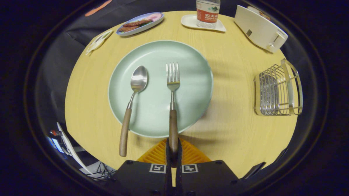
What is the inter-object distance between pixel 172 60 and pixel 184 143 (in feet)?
0.557

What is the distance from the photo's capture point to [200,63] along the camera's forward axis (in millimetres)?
154

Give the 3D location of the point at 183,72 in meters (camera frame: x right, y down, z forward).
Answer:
(0.017, -0.053, 0.166)

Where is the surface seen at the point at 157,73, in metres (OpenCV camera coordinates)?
(-0.032, -0.054, 0.174)

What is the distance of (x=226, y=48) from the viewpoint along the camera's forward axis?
17.4 centimetres

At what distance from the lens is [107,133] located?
17.3 centimetres

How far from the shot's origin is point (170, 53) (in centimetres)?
17.6

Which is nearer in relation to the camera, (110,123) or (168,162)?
(168,162)

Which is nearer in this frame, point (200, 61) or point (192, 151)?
point (192, 151)

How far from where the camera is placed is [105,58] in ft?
0.729

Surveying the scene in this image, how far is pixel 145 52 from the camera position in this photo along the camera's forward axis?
18.0 centimetres

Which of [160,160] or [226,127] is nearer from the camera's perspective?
[160,160]

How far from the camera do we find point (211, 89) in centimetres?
13.5

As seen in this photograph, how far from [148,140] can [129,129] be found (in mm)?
43

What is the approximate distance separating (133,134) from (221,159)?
18.7 centimetres

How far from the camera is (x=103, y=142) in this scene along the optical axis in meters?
0.171
